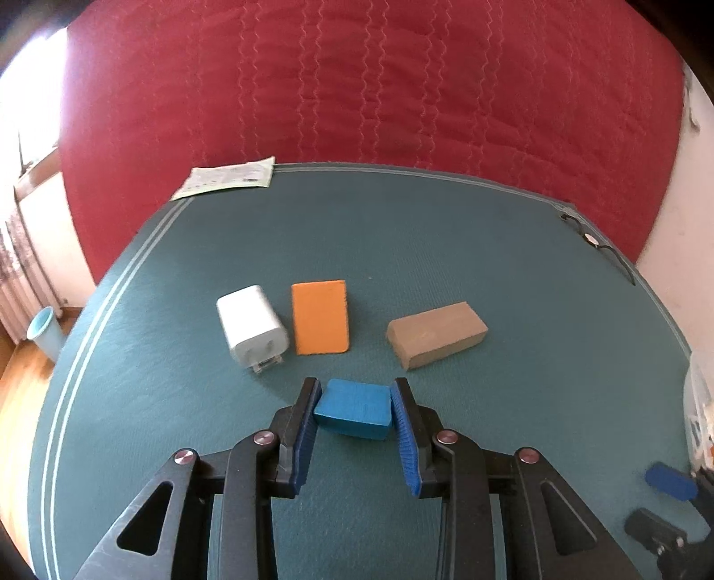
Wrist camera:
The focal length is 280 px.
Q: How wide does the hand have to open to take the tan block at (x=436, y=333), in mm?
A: About 30 mm across.
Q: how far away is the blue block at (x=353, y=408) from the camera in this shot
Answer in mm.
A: 102 mm, roughly.
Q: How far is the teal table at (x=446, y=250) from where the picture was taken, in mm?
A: Estimated at 241 mm.
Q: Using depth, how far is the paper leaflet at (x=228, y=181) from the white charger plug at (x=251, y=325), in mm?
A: I'd say 287 mm.
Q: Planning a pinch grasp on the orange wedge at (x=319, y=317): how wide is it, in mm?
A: 31 mm
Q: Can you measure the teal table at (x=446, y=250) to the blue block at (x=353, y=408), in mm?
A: It comes to 188 mm.
